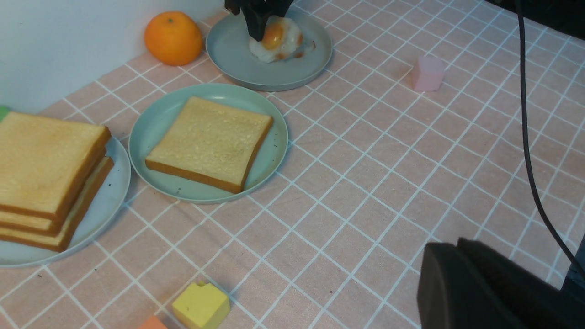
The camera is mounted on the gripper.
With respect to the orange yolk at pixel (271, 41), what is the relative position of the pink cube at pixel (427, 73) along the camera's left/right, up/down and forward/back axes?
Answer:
right 21.7 cm; down 5.1 cm; back 2.1 cm
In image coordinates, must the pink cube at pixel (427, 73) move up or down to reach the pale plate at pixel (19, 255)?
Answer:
down
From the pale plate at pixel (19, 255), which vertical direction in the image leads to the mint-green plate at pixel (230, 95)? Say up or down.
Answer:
up
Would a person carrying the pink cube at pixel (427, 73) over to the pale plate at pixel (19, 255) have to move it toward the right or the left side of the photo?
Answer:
left
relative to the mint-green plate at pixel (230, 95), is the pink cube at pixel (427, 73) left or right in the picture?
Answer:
right
